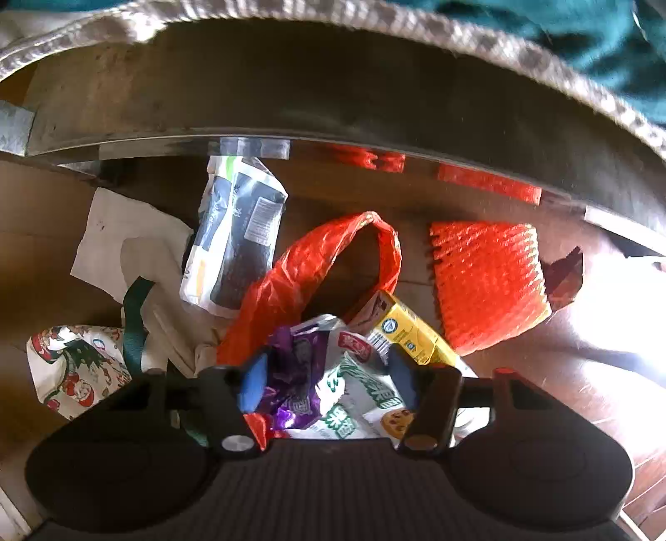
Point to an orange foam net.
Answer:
[487, 287]

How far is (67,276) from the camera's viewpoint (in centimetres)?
22.3

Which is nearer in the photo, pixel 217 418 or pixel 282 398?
pixel 217 418

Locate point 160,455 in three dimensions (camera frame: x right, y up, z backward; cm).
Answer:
(-3.5, -3.7, -5.0)

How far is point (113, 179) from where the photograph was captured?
206mm

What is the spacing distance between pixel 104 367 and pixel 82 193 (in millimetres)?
158

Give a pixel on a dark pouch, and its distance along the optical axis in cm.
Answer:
[237, 237], 18.5 cm

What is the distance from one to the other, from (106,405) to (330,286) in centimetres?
16.4

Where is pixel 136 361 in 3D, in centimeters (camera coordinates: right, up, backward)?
(-13.8, -6.0, -18.6)

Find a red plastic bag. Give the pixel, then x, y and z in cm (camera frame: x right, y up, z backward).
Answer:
[300,271], at (-1.7, 0.3, -17.5)

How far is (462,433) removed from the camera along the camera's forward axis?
0.18 metres

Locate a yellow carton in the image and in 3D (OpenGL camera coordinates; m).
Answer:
(408, 333), at (0.043, -0.031, -0.166)

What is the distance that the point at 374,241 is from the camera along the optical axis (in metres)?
0.20

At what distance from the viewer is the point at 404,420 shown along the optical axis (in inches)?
6.54

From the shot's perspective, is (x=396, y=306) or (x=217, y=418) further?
(x=396, y=306)

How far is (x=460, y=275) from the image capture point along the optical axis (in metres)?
0.20

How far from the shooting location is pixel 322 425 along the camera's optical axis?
165mm

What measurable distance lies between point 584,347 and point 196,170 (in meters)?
0.38

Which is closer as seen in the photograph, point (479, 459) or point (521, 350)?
point (479, 459)

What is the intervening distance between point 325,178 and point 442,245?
0.09 metres

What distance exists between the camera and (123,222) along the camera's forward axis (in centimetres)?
21.3
